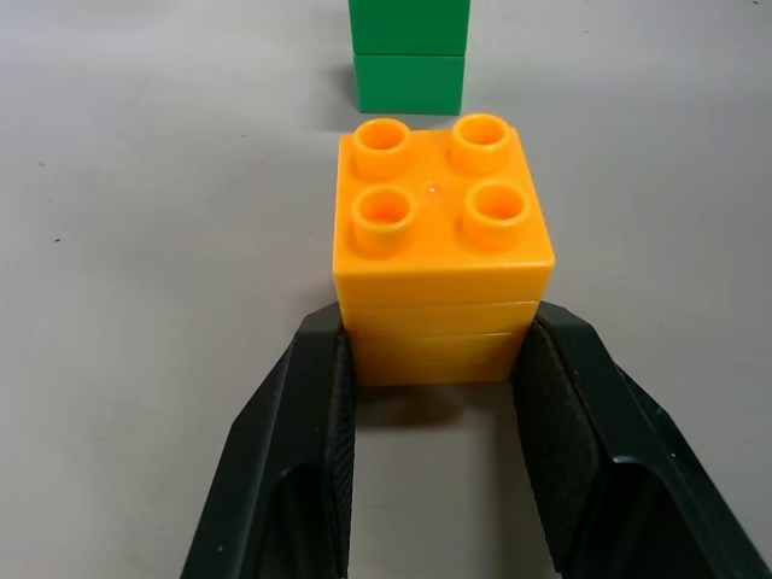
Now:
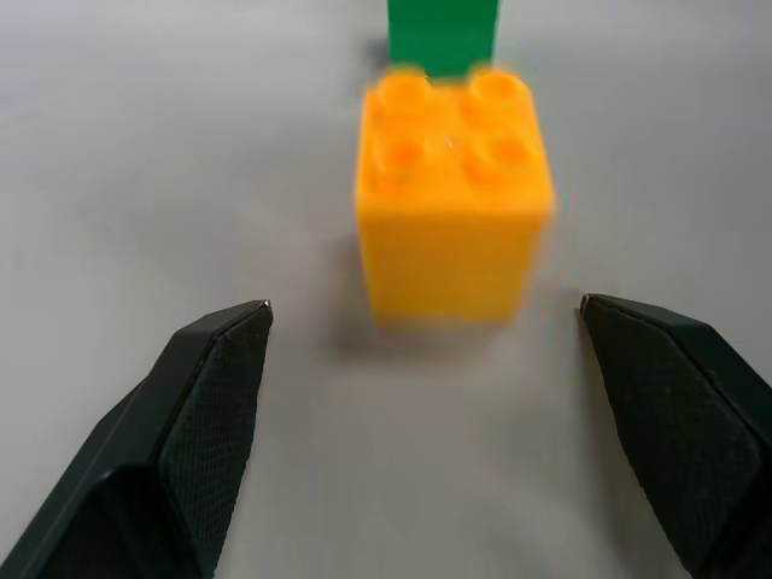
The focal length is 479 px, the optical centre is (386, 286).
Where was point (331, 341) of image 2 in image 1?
hidden
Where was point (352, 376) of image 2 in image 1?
hidden
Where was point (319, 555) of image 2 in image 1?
out of view
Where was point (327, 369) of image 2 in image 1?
hidden
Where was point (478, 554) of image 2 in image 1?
out of view
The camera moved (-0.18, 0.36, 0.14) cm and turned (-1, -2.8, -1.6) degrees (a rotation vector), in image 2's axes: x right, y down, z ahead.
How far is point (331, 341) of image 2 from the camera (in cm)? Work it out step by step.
In image 1: hidden, so can't triangulate
Estimated depth: about 9.8 cm
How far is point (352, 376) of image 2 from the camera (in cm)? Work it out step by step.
In image 1: hidden, so can't triangulate
Estimated depth: about 9.4 cm
